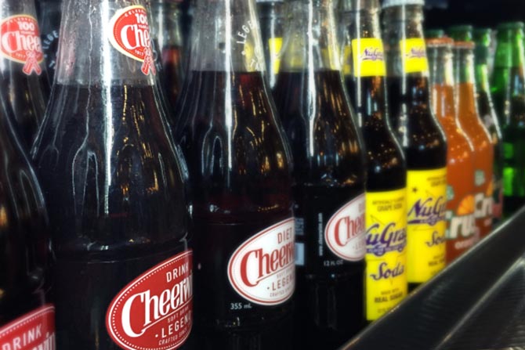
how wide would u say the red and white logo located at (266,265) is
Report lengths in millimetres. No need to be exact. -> 57 mm
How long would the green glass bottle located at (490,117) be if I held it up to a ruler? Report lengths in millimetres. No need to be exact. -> 208 mm
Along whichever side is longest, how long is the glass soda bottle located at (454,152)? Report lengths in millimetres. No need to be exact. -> 201 mm
